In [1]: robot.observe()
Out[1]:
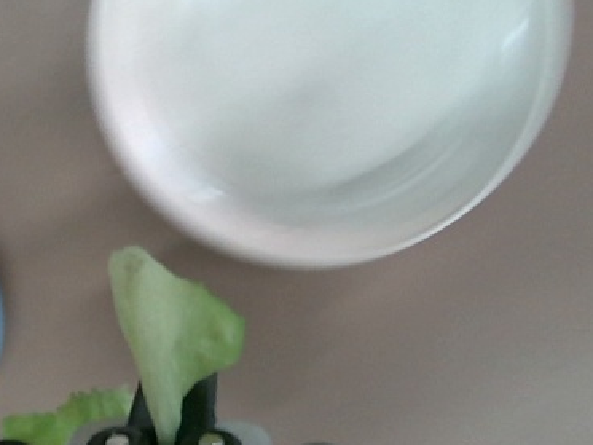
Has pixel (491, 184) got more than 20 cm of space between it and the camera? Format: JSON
{"estimate": true}
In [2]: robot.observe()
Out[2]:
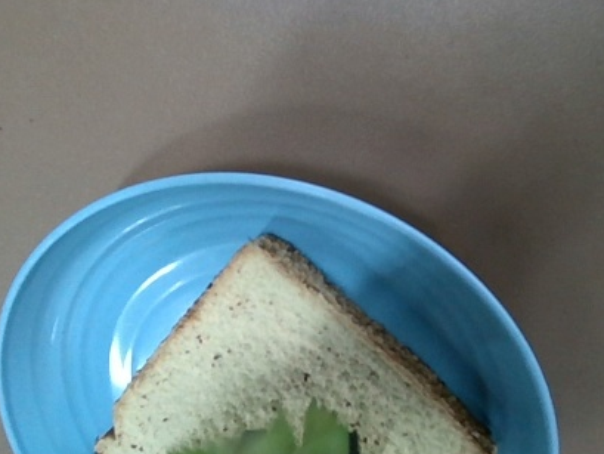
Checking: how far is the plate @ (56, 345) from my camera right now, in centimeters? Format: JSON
{"estimate_cm": 20.7}
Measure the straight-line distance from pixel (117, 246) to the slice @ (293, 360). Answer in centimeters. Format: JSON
{"estimate_cm": 6.8}
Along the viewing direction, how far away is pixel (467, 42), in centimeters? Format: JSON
{"estimate_cm": 16.0}
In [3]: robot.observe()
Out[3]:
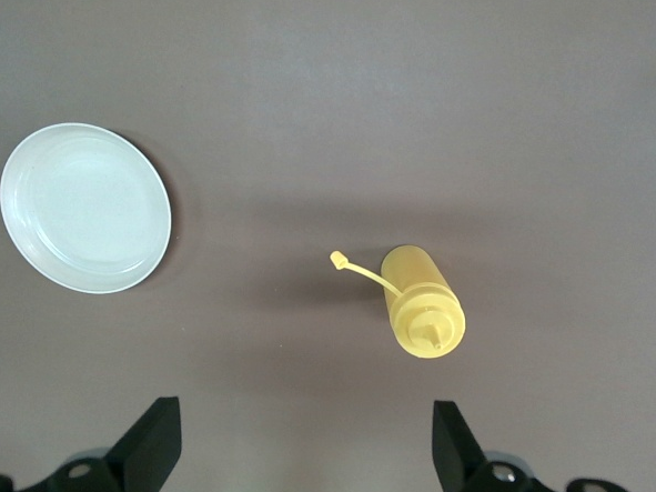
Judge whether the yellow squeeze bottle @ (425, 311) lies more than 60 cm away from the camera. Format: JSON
{"estimate": false}
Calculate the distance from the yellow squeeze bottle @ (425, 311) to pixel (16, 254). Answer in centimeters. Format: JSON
{"estimate_cm": 51.1}
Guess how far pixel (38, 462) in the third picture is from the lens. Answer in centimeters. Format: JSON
{"estimate_cm": 62.1}
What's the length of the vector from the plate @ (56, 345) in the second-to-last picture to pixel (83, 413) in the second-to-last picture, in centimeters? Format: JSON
{"estimate_cm": 3.3}
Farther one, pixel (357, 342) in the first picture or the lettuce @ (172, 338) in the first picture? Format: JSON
{"estimate": "pixel (357, 342) in the first picture"}
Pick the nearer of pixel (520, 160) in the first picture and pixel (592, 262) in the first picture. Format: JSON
{"estimate": "pixel (520, 160) in the first picture"}
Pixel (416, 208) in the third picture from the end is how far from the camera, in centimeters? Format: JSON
{"estimate_cm": 30.9}
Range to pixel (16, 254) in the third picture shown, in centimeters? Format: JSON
{"estimate_cm": 54.4}
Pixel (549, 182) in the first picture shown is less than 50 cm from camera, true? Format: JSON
{"estimate": true}
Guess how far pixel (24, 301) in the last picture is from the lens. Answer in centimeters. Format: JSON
{"estimate_cm": 56.0}
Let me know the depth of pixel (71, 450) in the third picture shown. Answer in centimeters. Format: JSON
{"estimate_cm": 61.4}
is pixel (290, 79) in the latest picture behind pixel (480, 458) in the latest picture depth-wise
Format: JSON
{"estimate": true}
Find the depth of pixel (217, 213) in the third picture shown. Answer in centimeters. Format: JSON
{"estimate_cm": 51.7}
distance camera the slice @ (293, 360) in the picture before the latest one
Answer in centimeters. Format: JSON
{"estimate_cm": 18.5}
